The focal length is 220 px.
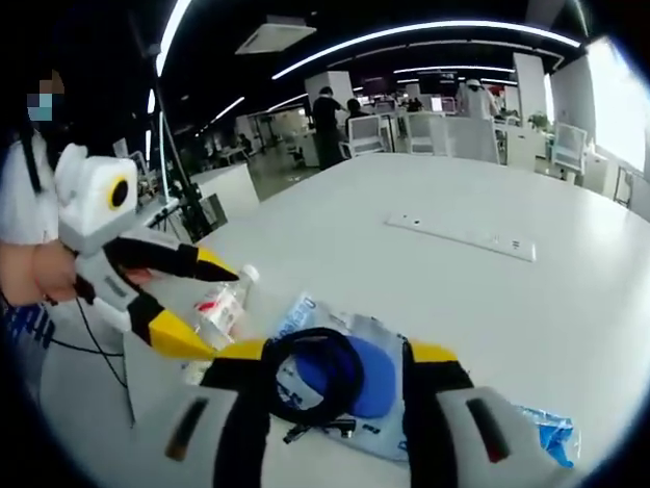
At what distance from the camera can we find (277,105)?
4820 mm

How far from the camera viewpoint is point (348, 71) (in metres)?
4.413

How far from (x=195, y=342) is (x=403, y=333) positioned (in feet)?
0.669

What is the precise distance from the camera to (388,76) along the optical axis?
2540mm

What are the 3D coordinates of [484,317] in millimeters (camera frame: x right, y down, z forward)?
(186, 87, 195)

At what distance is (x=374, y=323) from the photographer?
0.223 metres

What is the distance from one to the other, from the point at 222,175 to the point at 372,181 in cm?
160.9

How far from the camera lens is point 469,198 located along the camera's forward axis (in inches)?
17.07

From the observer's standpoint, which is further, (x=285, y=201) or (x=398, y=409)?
(x=285, y=201)

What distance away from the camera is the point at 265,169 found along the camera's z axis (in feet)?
15.395

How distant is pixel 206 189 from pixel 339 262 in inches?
70.56

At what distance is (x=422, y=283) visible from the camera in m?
0.270

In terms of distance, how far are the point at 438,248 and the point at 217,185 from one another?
1.916m

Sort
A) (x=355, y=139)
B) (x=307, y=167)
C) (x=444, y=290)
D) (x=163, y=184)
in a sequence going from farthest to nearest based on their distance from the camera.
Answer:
(x=307, y=167) > (x=355, y=139) > (x=163, y=184) > (x=444, y=290)

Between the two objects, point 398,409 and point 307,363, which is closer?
point 398,409

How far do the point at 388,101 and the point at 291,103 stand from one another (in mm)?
3151

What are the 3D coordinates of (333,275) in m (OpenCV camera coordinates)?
(0.013, 0.047, 0.329)

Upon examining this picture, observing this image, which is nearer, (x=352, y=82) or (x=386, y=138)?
(x=386, y=138)

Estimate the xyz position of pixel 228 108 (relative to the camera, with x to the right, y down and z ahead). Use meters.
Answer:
(-2.476, -3.413, 4.347)

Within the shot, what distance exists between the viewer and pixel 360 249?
36.8 centimetres

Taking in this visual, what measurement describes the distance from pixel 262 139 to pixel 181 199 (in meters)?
5.355

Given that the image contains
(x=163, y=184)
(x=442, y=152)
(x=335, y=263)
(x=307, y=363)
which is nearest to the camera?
(x=307, y=363)

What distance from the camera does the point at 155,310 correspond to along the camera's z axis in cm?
11.1
